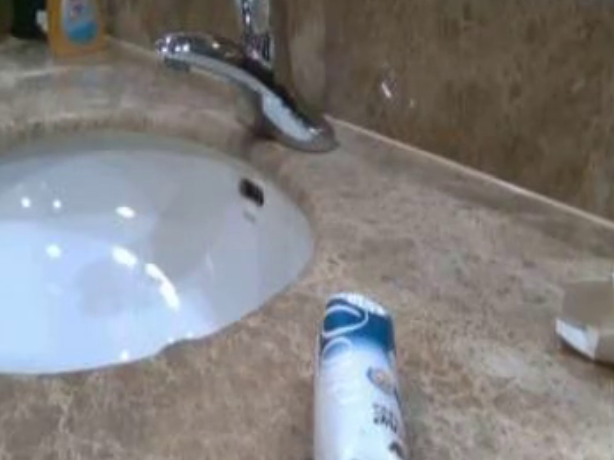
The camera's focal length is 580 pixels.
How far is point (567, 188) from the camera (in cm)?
42.9
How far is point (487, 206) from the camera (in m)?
0.442
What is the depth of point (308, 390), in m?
0.289
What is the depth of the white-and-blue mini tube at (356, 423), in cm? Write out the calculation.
Physical size ~ 3.5 cm
Endpoints: (314, 423), (404, 423)
Apparent size = 404 - 314 = 90 px
Depth = focal length * physical size / apparent size = 580 * 3.5 / 90 = 22.6 cm
